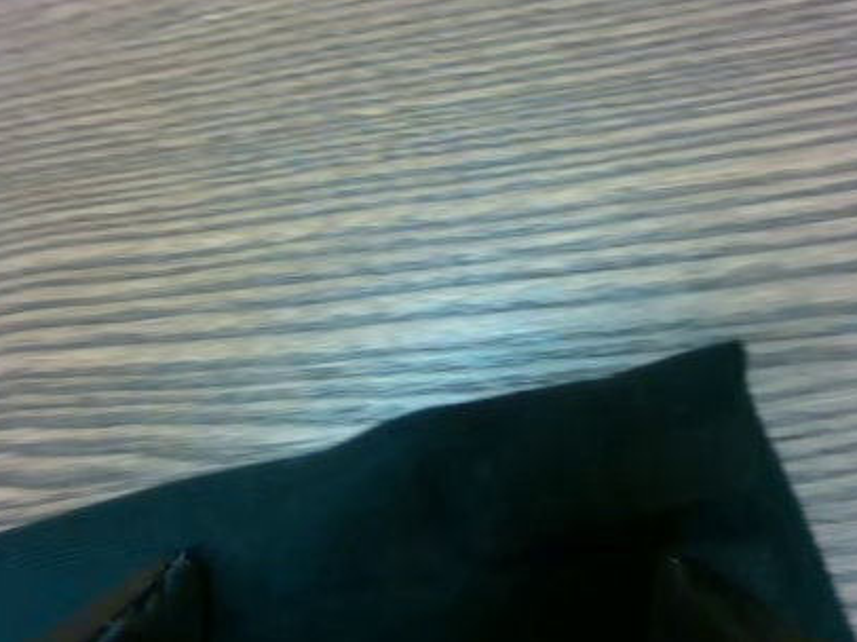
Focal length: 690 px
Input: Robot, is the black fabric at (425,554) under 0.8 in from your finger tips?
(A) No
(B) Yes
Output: B
